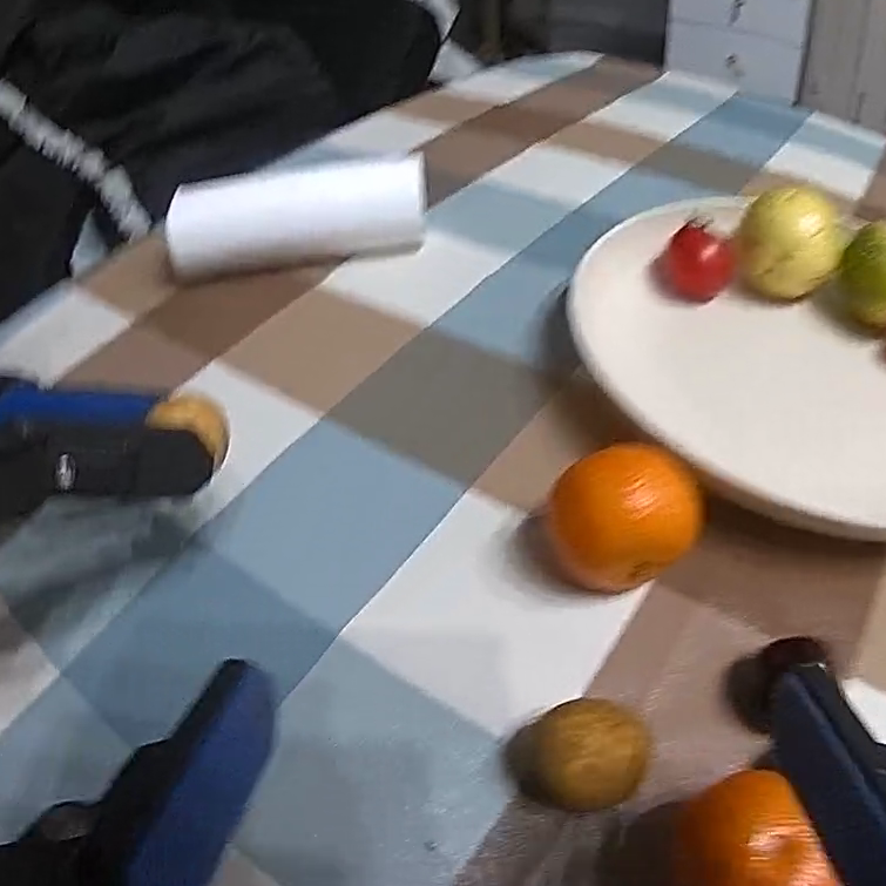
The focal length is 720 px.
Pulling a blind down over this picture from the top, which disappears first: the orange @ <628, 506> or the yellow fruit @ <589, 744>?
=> The orange
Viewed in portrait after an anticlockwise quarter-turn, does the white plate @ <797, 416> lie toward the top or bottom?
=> Top
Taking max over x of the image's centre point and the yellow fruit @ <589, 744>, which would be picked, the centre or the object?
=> The object
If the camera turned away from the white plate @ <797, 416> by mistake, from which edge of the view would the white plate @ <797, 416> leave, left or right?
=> Right
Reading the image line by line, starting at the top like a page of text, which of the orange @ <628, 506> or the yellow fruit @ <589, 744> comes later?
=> The yellow fruit
